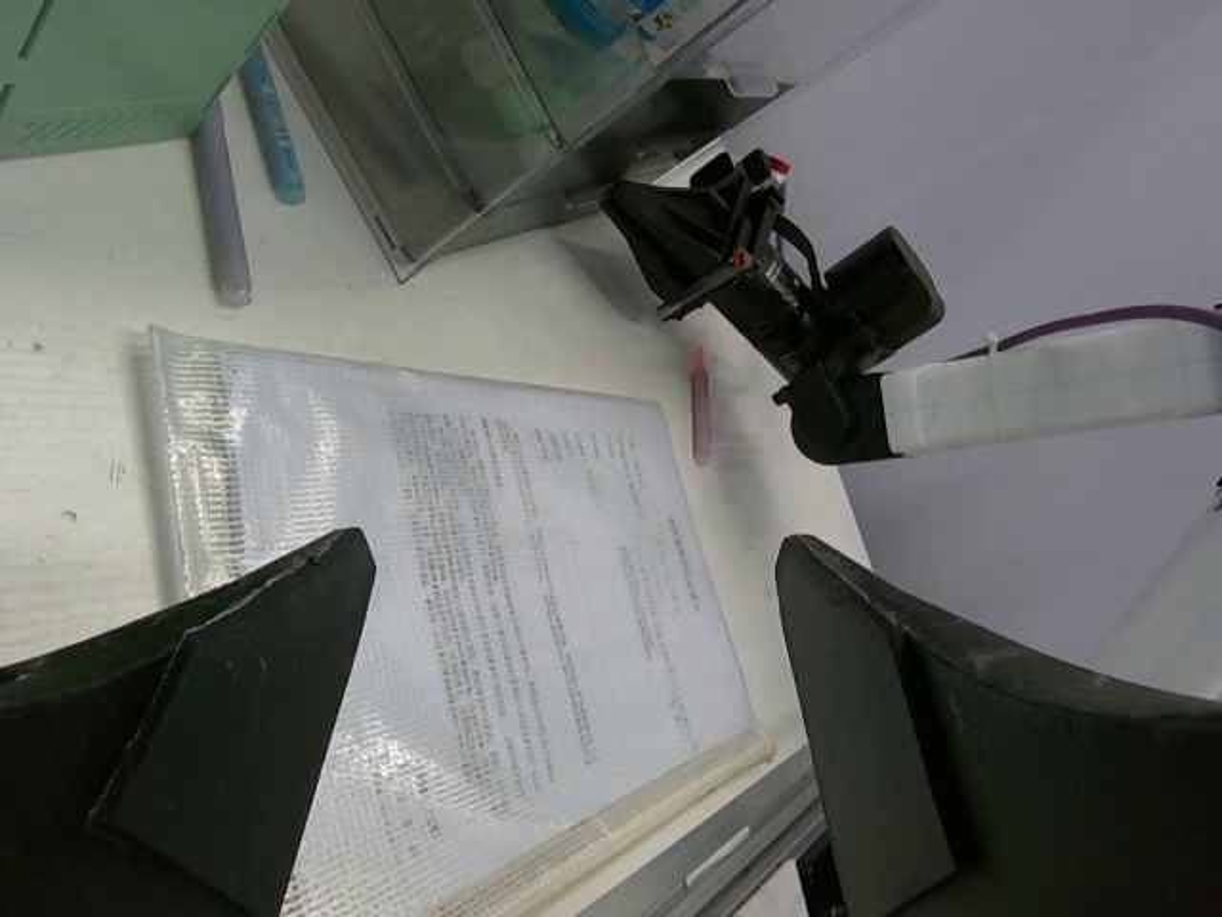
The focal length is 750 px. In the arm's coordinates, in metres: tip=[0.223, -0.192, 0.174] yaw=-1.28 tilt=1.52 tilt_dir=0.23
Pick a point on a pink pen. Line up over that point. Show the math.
Pink pen: pixel (701, 402)
Spot straight below the gripper: (201, 700)
Offset right in the image ≈ 0.280 m
Offset up in the image ≈ 0.287 m
Image right, in the arm's axes = (cos(yaw), sin(yaw)) = (cos(-1.28), sin(-1.28)) = (0.287, -0.958)
Image up, in the arm's axes = (-sin(yaw), cos(yaw)) = (0.958, 0.287)
Move = offset right × image right + offset up × image up = 0.280 × (0.287, -0.958) + 0.287 × (0.958, 0.287) = (0.355, -0.186) m
Target = tip + move = (0.223, -0.192) + (0.355, -0.186) = (0.578, -0.378) m
Distance to move = √(0.355² + (-0.186)²) = 0.401 m
Already lined up (within 0.02 m)? 0.401 ≥ 0.02, so no
